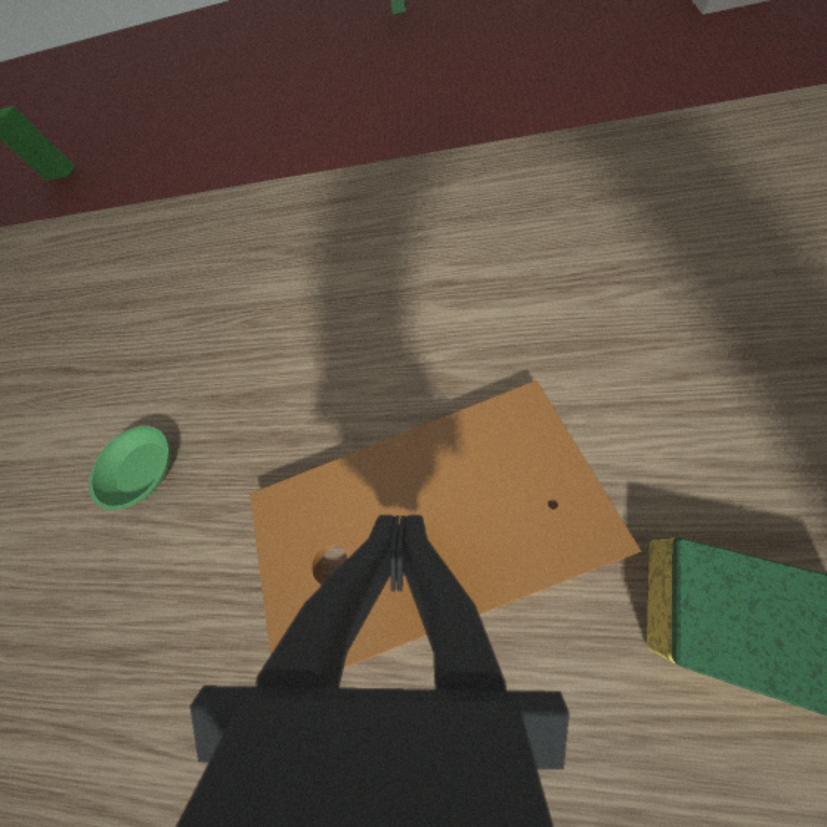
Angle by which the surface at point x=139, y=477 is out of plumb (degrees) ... 90 deg
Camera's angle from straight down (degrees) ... 25 deg
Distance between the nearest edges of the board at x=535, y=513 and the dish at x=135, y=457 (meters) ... 0.08m
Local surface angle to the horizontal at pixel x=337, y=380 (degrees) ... 0 deg
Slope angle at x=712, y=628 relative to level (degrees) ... 0 deg
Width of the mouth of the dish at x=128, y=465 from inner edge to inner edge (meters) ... 0.06m
